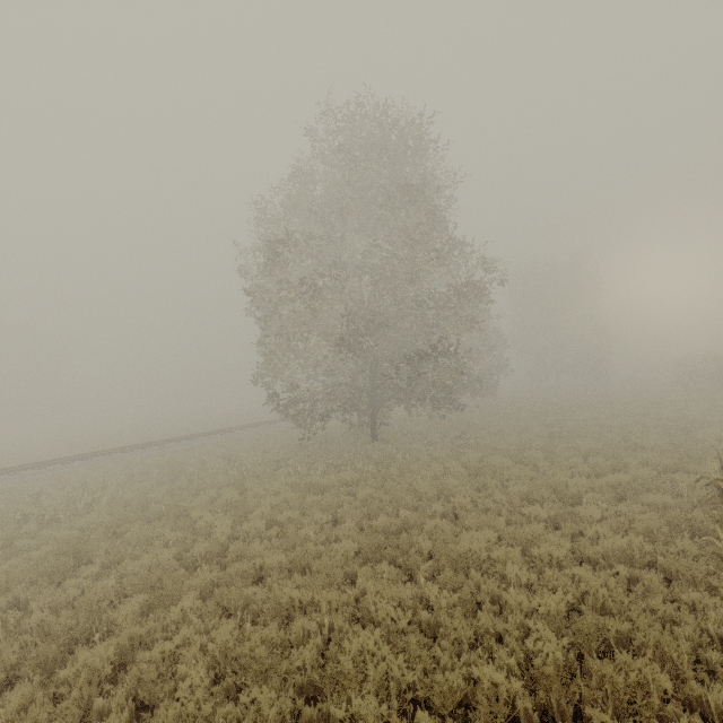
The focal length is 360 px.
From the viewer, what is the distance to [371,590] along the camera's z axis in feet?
20.9

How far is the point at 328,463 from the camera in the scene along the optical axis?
15320 millimetres

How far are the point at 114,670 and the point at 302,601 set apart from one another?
2.99 m

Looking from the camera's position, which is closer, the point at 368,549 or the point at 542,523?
the point at 368,549

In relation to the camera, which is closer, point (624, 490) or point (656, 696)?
point (656, 696)

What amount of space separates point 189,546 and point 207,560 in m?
1.32

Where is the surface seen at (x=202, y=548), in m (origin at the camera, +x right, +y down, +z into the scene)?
(-3.53, 4.16, 8.04)

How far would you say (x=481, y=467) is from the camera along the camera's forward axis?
14188 millimetres

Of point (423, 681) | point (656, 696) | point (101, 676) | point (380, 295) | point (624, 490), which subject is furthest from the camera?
point (380, 295)

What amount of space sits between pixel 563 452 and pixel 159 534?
47.3ft

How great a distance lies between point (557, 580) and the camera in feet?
21.4

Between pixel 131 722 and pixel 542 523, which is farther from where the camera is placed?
pixel 542 523

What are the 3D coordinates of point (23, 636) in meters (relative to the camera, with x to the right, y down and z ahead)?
(-5.90, 4.80, 6.30)

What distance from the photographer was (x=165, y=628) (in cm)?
632

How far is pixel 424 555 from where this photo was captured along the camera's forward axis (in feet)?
25.0

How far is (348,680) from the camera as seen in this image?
444 cm

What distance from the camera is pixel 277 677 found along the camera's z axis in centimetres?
477

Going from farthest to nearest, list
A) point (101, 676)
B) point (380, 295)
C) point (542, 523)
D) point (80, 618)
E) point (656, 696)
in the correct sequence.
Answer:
point (380, 295) → point (542, 523) → point (80, 618) → point (101, 676) → point (656, 696)

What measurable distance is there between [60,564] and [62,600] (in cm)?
141

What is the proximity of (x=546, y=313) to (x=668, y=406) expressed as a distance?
2328 centimetres

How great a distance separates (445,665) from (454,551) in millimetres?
2526

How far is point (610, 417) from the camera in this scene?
22.1 m
